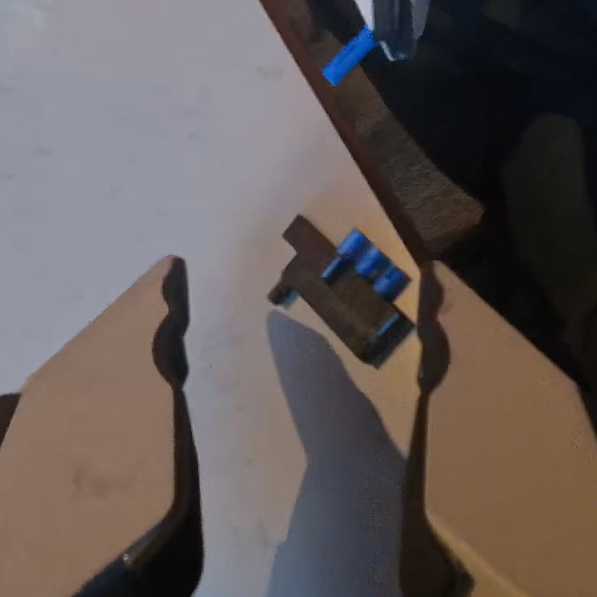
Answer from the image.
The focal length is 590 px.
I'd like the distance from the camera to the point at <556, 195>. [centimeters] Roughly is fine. Approximately 38 cm.
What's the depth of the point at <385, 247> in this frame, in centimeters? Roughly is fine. It's 16 cm away.
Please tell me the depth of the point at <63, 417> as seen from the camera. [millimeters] Close to 87 mm.
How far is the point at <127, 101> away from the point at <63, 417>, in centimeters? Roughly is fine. About 18 cm apart.
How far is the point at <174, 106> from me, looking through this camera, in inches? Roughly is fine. Close to 9 in.
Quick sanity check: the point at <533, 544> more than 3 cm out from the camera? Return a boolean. True
